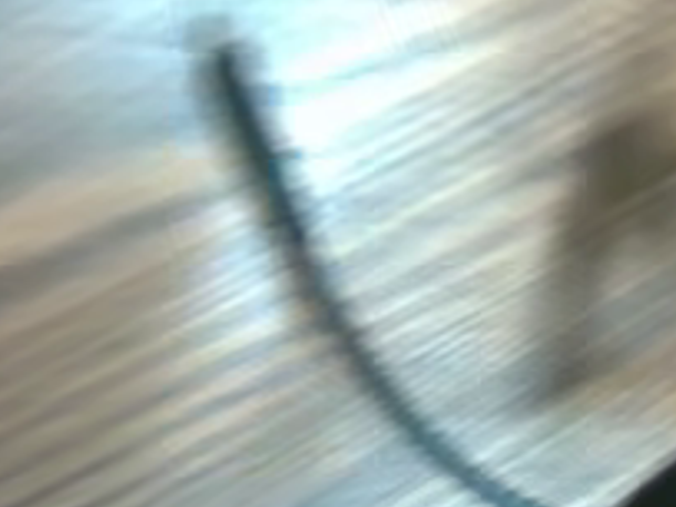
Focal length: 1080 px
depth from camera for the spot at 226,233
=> 20.1 centimetres
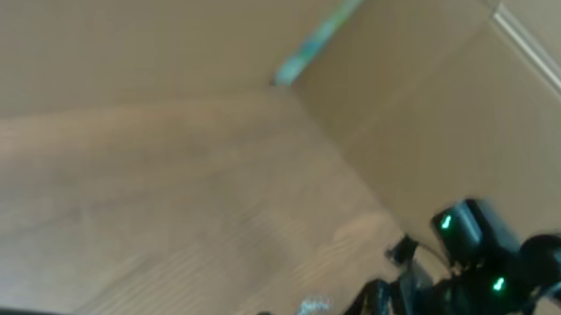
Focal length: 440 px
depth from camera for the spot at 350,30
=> 99.7 centimetres
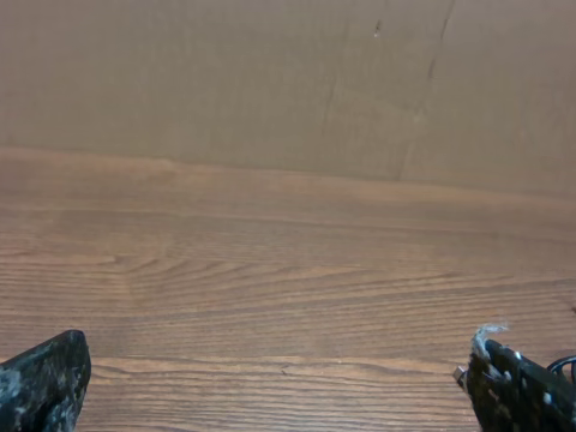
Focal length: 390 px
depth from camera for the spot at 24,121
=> 54.8 centimetres
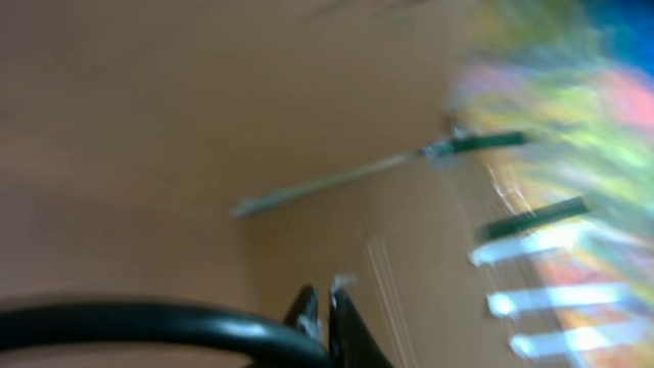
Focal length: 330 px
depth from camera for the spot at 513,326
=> 89.9 centimetres
